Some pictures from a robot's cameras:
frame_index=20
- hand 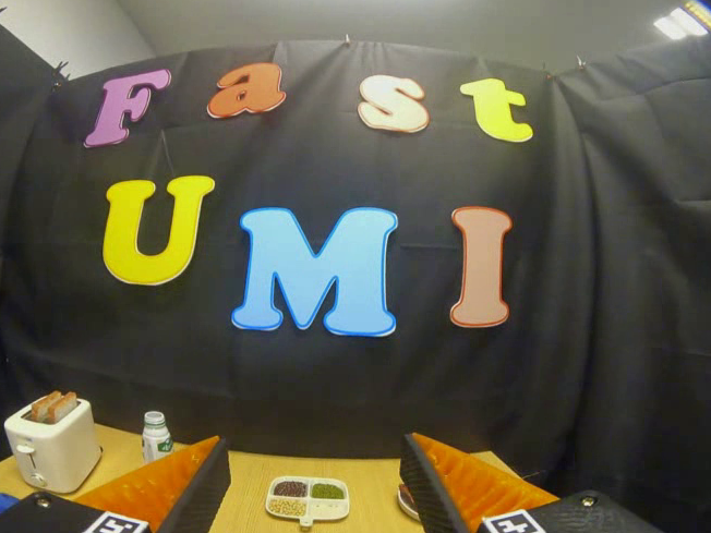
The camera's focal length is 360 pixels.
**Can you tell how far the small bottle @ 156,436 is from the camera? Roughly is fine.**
488 millimetres

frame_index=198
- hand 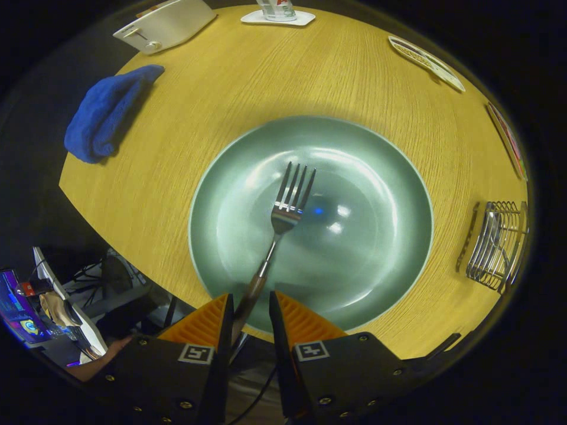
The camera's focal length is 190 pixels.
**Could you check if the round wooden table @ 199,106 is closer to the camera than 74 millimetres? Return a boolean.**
False

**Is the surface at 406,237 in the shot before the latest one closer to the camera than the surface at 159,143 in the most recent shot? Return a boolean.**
False

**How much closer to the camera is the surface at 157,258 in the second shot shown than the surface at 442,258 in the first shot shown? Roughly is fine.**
565 millimetres

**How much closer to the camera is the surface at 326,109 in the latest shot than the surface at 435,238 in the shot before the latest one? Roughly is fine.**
591 millimetres

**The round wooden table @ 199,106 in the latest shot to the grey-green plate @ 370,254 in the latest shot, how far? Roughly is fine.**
253 millimetres

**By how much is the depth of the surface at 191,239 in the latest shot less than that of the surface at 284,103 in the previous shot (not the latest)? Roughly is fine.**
621 millimetres

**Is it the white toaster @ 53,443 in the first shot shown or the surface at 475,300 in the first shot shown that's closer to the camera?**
The white toaster @ 53,443 in the first shot shown

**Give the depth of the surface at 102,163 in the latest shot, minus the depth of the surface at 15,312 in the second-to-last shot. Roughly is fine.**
-472 millimetres

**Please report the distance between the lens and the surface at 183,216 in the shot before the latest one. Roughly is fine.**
729 millimetres

